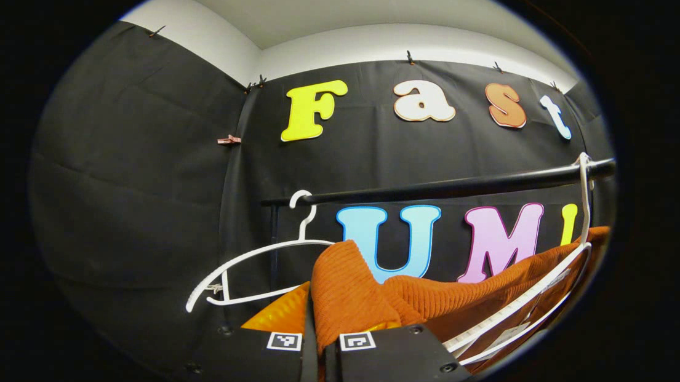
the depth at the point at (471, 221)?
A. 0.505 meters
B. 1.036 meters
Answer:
A. 0.505 meters
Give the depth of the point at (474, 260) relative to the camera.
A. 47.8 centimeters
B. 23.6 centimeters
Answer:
A. 47.8 centimeters
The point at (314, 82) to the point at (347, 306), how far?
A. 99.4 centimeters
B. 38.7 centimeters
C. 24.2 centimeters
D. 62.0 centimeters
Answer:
A. 99.4 centimeters
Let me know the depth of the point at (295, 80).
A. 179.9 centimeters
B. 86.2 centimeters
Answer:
B. 86.2 centimeters
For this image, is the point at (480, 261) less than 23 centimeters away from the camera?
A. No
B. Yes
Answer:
A. No
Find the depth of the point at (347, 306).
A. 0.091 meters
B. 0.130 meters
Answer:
A. 0.091 meters
